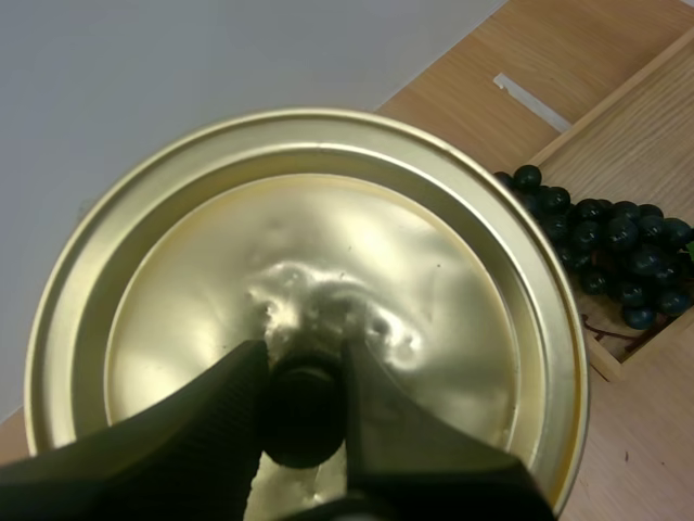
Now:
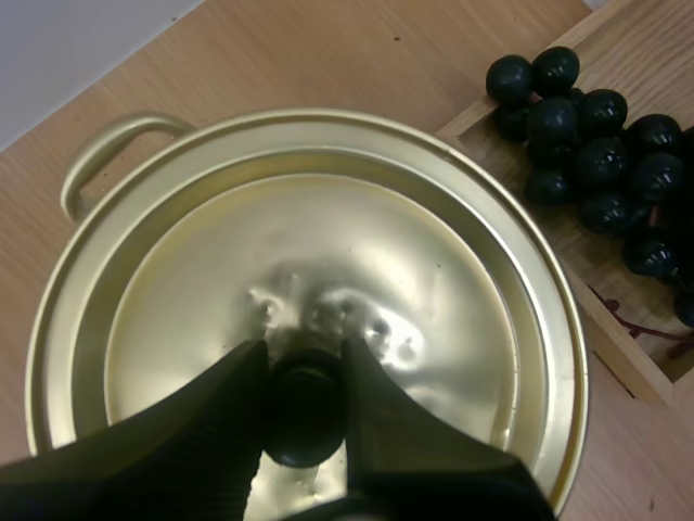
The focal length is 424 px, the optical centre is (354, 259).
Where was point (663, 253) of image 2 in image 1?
[599, 279]
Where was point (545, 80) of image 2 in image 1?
[521, 184]
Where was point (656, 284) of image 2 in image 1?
[615, 304]
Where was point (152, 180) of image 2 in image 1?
moved
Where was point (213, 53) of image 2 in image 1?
hidden
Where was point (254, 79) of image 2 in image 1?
hidden
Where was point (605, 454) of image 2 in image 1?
[590, 420]
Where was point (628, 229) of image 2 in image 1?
[578, 267]
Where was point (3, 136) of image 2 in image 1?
hidden
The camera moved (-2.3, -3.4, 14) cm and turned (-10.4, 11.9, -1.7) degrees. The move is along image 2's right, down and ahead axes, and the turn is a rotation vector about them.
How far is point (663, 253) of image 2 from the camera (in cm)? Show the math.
Same point in image 1: (599, 279)
Lens distortion: small
Without the rotation = (599, 279) rotated by (10.4, -11.9, 1.7) degrees = (494, 209)
Parallax in x = 494 - 663 = -169 px
Pixels from centre = 494 - 354 = 140 px
Depth = (focal length * move right - pixels from centre * move ahead) / parallax = (424 * (-2.3) - 140 * 14) / (-169) = (-975.2 - 1960) / (-169) = -2935.2 / (-169) = 17.4 cm
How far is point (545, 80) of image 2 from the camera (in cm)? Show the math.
Same point in image 1: (521, 184)
Lens distortion: small
Without the rotation = (521, 184) rotated by (10.4, -11.9, 1.7) degrees = (434, 112)
Parallax in x = 434 - 545 = -111 px
Pixels from centre = 434 - 354 = 80 px
Depth = (focal length * move right - pixels from centre * move ahead) / parallax = (424 * (-2.3) - 80 * 14) / (-111) = (-975.2 - 1120) / (-111) = -2095.2 / (-111) = 18.9 cm
